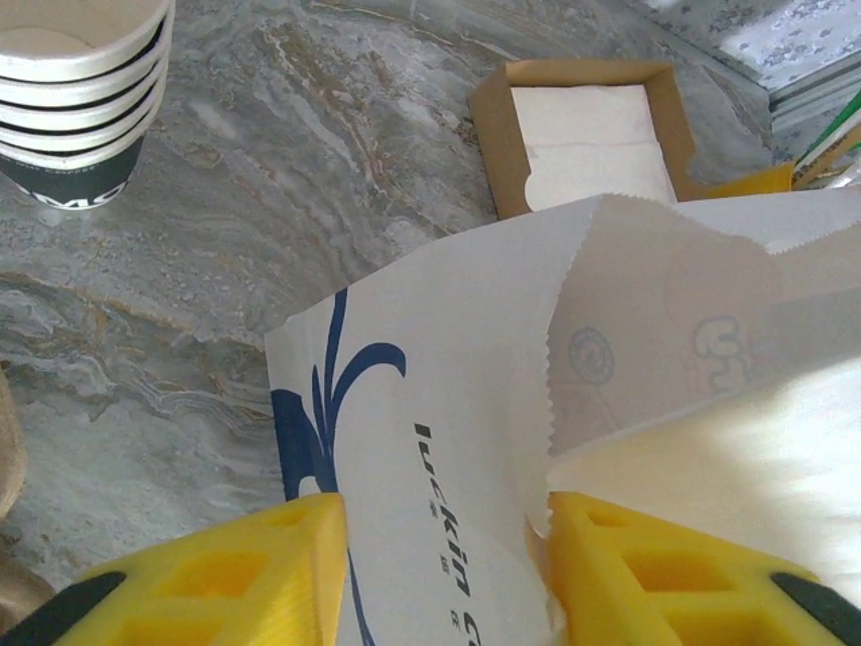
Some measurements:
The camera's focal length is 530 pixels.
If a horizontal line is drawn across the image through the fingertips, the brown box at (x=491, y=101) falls above it.
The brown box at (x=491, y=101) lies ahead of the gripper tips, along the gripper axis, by 39 centimeters.
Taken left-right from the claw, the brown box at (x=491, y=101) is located 4 centimeters right.
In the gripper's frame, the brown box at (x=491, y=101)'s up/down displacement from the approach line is 5 centimeters up.
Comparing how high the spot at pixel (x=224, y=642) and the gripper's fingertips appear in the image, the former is lower.
